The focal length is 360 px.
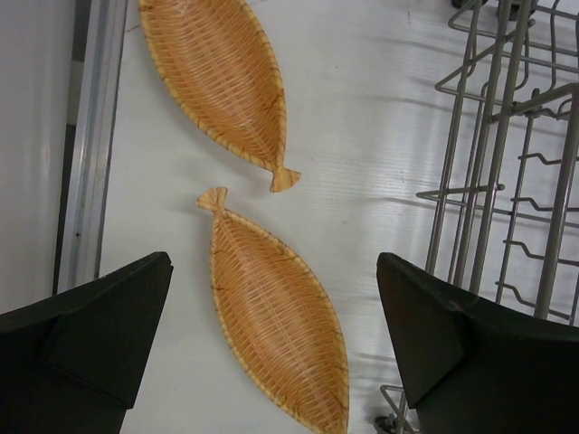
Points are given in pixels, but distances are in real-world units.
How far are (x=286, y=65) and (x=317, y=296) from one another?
0.789ft

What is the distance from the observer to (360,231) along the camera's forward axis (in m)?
0.38

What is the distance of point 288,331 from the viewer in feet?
1.21

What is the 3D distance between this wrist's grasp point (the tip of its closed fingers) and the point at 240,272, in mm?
216

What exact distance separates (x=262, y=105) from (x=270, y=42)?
74 millimetres

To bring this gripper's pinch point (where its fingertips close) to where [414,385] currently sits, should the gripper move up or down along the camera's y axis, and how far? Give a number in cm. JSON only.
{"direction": "down", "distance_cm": 3.4}

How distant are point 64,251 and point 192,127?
0.673 feet

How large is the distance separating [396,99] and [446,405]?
353 millimetres

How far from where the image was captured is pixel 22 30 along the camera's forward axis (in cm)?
36.4

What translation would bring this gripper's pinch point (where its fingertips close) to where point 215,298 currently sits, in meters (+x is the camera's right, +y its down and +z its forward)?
(-0.065, 0.056, 0.183)

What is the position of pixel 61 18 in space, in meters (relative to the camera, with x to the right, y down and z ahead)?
(-0.245, -0.217, 0.373)

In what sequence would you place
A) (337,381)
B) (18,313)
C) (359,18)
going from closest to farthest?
1. (18,313)
2. (337,381)
3. (359,18)

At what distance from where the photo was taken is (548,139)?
1.287 feet

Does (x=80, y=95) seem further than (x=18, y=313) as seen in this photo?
Yes

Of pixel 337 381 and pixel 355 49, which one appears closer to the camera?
pixel 337 381

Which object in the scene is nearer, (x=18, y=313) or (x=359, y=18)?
(x=18, y=313)

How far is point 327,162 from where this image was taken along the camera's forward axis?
377 millimetres

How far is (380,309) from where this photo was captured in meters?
0.39

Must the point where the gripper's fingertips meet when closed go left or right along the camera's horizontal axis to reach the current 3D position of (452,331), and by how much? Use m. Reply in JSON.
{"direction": "right", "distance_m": 0.044}

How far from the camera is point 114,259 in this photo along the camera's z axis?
35.9cm

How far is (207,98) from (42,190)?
21.7cm

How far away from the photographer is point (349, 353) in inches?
15.18

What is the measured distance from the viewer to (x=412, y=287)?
109 mm

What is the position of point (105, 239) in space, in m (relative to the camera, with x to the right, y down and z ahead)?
(-0.189, 0.017, 0.357)

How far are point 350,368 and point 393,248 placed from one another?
140 mm

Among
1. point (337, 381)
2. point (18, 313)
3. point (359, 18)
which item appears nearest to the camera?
point (18, 313)

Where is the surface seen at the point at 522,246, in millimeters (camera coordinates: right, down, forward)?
(246, 26, 373)
